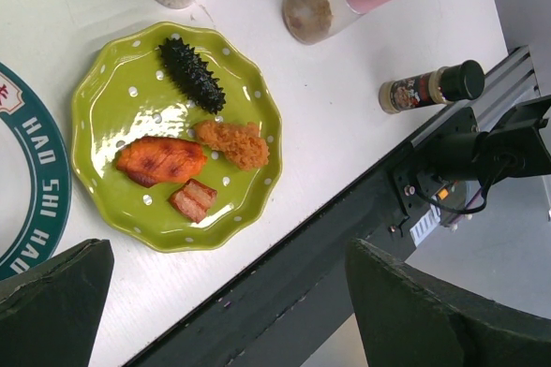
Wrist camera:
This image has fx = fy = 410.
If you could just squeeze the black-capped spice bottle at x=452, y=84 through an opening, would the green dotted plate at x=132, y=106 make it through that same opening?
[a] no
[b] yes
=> a
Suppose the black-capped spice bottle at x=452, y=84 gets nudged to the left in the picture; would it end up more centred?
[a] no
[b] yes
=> b
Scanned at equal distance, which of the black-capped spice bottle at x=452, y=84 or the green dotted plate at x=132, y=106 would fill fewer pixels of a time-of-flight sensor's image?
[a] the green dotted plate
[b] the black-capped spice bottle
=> b
